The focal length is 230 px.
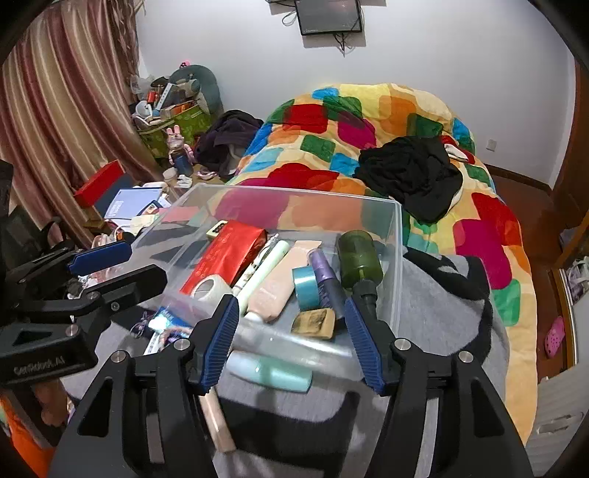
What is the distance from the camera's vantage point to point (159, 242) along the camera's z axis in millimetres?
239

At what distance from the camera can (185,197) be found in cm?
26.8

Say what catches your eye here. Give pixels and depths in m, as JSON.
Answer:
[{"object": "bed", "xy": [367, 121], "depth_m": 0.674}, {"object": "pale bottle", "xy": [272, 371], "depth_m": 0.161}, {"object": "plastic bin", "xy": [382, 235], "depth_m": 0.237}]

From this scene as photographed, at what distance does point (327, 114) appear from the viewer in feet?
2.225

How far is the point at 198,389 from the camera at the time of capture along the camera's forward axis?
0.197ft

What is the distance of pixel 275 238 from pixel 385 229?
0.433 feet

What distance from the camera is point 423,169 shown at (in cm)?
52.0

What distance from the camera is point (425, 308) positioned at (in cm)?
19.1

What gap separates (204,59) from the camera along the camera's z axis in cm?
127.6

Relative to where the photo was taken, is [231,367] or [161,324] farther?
[161,324]

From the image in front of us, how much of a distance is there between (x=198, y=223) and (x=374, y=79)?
5.143 feet

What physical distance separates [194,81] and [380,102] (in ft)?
4.877

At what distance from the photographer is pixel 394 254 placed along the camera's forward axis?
6.35 inches

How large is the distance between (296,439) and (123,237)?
73.0 cm

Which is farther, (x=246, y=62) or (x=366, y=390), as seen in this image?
(x=246, y=62)

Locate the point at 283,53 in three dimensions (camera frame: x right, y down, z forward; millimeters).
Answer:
(-42, -1340, 1184)

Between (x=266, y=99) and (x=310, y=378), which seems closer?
(x=310, y=378)

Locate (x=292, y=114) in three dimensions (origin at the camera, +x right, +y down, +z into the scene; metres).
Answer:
(0.011, -0.451, 0.703)
